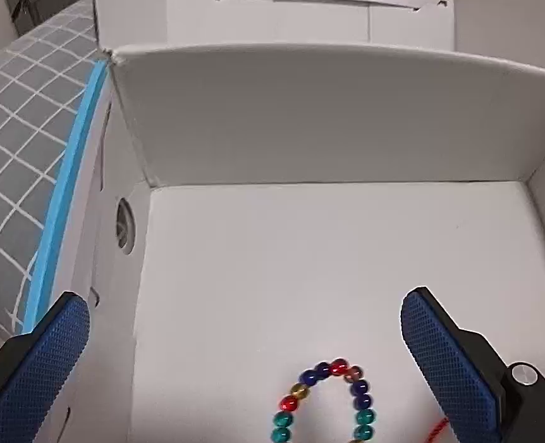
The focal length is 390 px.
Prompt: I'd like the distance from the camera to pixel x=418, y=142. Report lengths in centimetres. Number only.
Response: 25.0

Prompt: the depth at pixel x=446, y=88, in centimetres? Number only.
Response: 21.0

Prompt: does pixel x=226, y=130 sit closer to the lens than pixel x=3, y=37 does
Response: yes

